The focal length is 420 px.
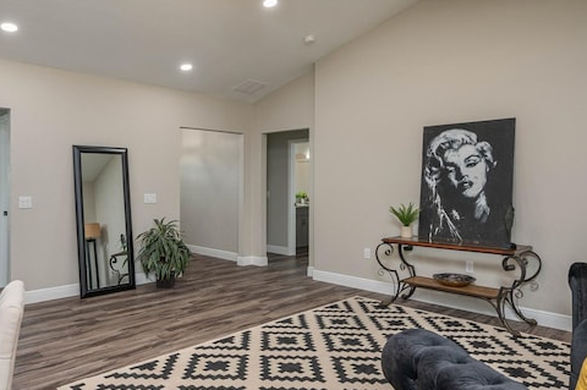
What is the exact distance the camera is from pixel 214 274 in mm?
6234

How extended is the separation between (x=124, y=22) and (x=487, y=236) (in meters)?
4.20

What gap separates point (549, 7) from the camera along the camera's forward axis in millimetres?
4174

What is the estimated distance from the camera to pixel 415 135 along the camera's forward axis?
5013mm

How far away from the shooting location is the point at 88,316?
4124 mm

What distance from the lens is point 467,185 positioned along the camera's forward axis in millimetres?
4527

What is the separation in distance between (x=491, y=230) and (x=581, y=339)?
8.34 feet

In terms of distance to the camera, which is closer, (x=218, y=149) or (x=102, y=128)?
(x=102, y=128)

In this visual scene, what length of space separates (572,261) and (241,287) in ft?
11.7

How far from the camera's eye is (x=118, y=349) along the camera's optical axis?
3.31m

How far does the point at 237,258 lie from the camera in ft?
23.2

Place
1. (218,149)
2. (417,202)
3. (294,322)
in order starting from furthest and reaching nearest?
1. (218,149)
2. (417,202)
3. (294,322)

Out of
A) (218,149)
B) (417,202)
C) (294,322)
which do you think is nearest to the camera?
(294,322)

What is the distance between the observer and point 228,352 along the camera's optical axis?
10.8ft

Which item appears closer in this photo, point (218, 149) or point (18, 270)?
point (18, 270)

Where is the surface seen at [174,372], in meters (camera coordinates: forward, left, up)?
(2.92, 0.84, -1.25)

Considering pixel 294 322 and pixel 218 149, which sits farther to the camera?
pixel 218 149

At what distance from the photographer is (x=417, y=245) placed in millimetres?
4484

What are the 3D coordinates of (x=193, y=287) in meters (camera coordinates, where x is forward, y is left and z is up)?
(5.41, 1.31, -1.21)

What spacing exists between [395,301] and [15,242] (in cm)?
429

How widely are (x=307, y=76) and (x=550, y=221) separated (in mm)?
3582

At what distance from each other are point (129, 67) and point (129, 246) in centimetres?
223

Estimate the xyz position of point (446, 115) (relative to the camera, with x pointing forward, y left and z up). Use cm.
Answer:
(480, -169, 88)
